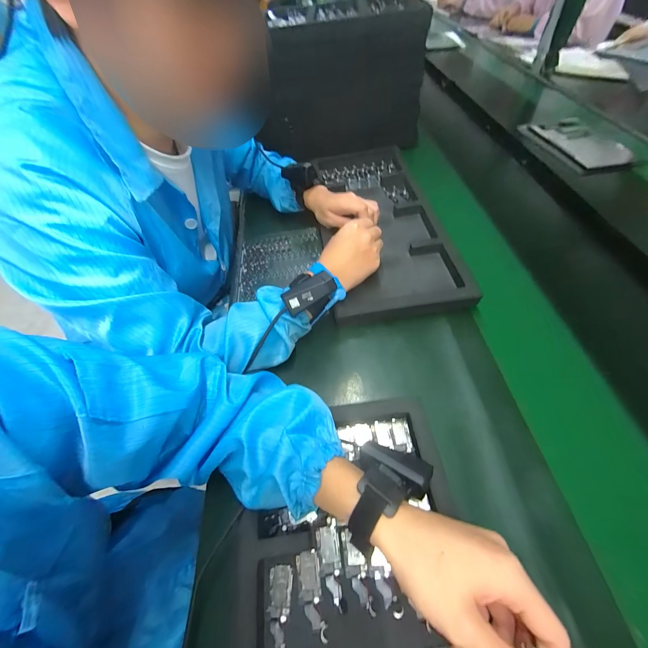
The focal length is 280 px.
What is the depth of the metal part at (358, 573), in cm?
27.3
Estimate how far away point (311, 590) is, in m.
0.265
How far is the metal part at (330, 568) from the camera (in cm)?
28.1
